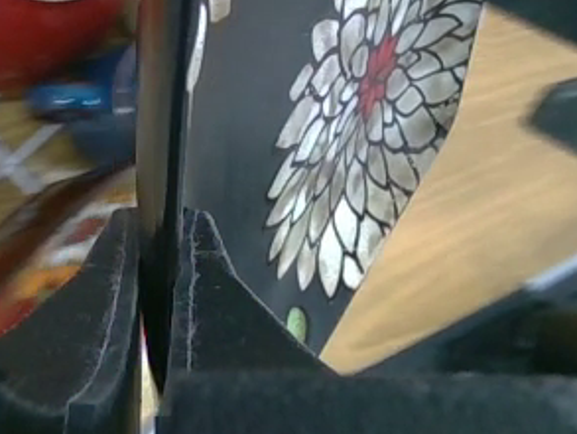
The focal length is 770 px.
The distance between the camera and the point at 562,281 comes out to 63.6 cm.
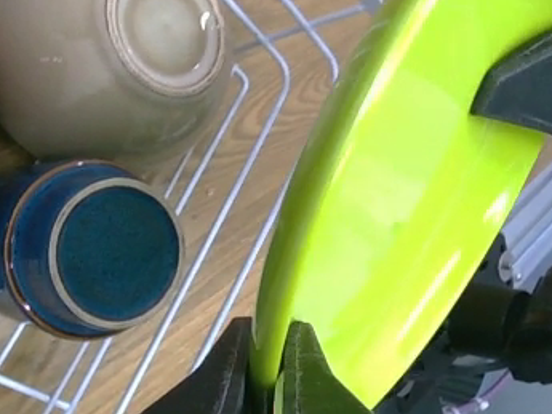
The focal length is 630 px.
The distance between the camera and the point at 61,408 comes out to 30.7 cm.
